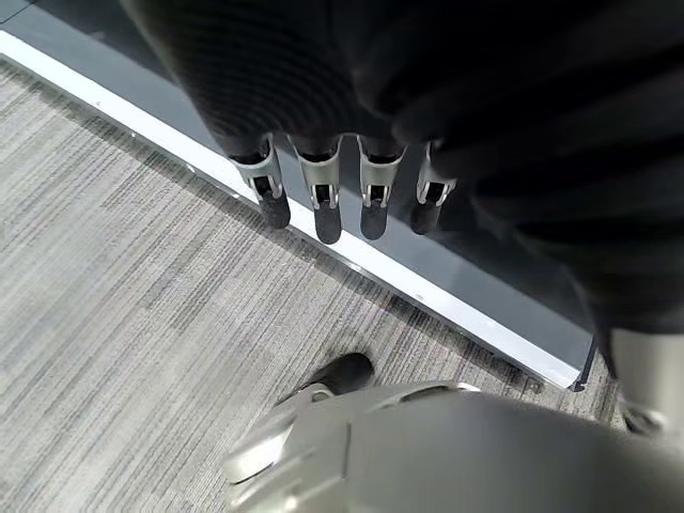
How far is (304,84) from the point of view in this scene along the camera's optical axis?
0.069m

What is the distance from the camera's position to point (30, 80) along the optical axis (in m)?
0.648

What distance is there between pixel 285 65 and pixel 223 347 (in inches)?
21.30

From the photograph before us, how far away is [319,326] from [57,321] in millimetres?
414

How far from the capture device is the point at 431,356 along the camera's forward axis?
1.862 feet

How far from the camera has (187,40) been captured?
6.2 cm

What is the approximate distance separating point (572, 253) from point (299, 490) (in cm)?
13.9

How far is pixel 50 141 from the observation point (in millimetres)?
615

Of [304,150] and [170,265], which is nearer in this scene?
[304,150]

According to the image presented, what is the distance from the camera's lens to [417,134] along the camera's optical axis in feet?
0.219

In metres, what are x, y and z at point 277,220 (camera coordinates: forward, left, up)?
(0.151, 0.033, 0.025)

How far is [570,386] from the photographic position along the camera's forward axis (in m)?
0.428

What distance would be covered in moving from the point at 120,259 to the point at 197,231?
0.131m

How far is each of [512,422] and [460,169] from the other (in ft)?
0.264

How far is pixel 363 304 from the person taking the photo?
1.916 ft

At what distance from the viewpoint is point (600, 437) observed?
3.43 inches

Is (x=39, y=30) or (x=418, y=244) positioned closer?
(x=418, y=244)

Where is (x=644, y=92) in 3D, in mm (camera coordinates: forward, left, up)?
(46, -41, 25)

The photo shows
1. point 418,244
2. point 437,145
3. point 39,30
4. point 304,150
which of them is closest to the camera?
point 437,145

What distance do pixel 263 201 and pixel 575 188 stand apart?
0.361ft

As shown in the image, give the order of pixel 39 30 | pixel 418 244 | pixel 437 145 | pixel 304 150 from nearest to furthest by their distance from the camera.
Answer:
pixel 437 145, pixel 304 150, pixel 418 244, pixel 39 30

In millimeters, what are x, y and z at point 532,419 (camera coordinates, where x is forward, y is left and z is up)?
(102, -56, -44)

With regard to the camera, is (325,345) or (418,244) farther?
(325,345)
